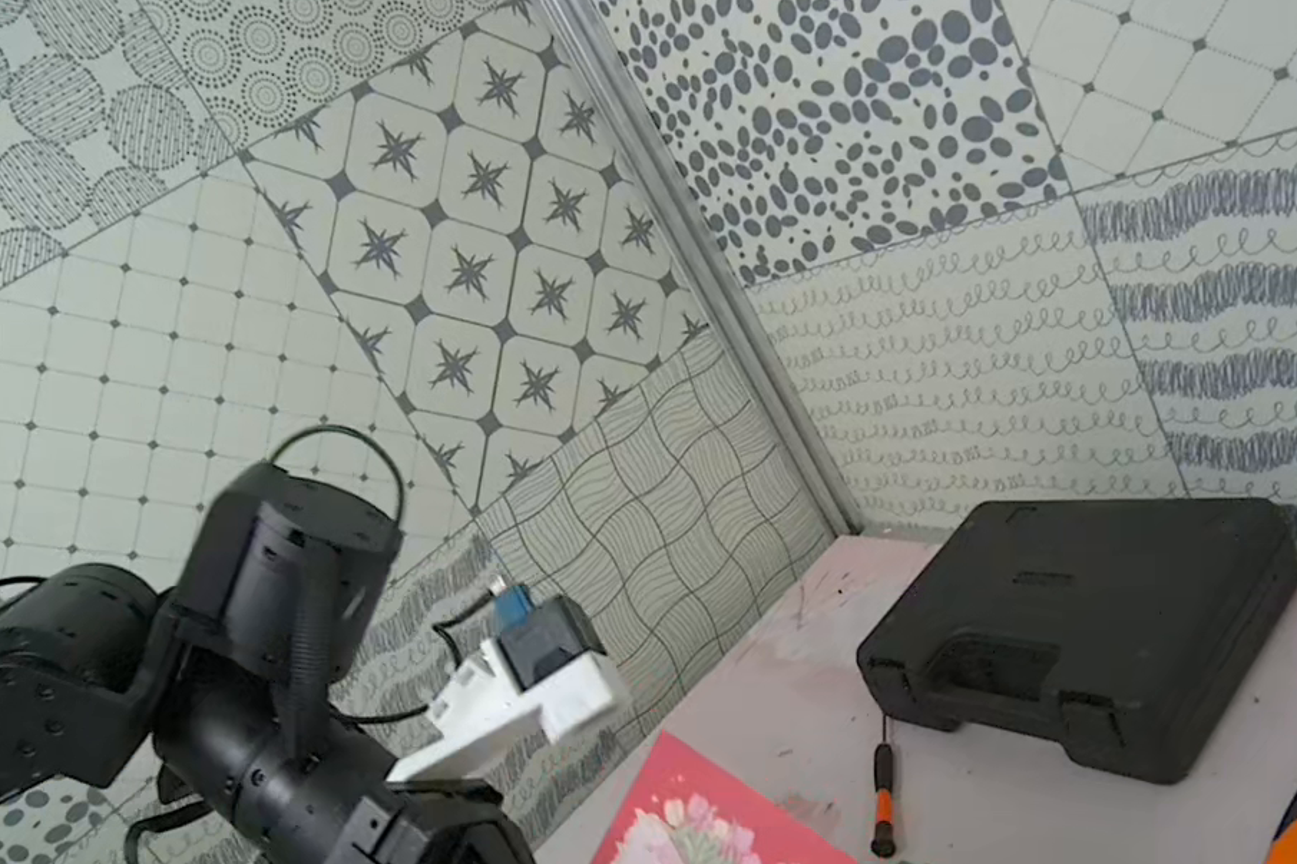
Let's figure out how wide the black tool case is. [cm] It's about 22.6 centimetres across.
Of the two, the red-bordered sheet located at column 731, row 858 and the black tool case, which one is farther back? the black tool case
